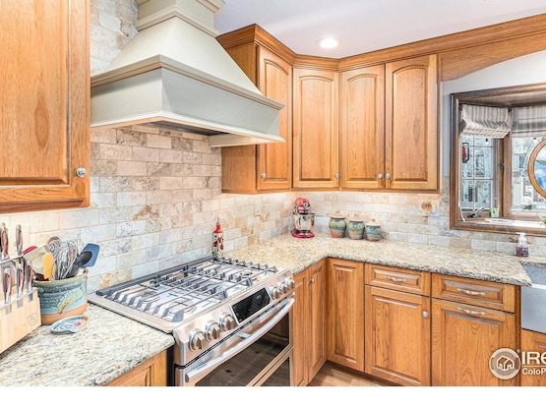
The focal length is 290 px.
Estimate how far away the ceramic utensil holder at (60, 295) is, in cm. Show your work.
Endpoints: (34, 285), (87, 276)
Real size ≈ 20.4 cm
Size in the image = √((87 − 34)² + (285 − 276)²) = 54 px
Distance from the camera = focal length × real size ÷ size in the image = 290 × 20.4 ÷ 54 = 109.6 cm
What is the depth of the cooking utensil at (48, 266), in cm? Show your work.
Endpoints: (48, 252), (50, 280)
Real size ≈ 10.8 cm
Size in the image = √((50 − 48)² + (280 − 252)²) = 28 px
Distance from the camera = focal length × real size ÷ size in the image = 290 × 10.8 ÷ 28 = 111.9 cm
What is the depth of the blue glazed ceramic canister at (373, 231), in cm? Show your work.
Endpoints: (373, 221), (373, 241)
Real size ≈ 17.4 cm
Size in the image = 241 − 221 = 20 px
Distance from the camera = focal length × real size ÷ size in the image = 290 × 17.4 ÷ 20 = 252.3 cm
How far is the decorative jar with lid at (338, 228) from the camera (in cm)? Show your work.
Endpoints: (337, 215), (337, 238)
Real size ≈ 20.4 cm
Size in the image = 238 − 215 = 23 px
Distance from the camera = focal length × real size ÷ size in the image = 290 × 20.4 ÷ 23 = 257.2 cm
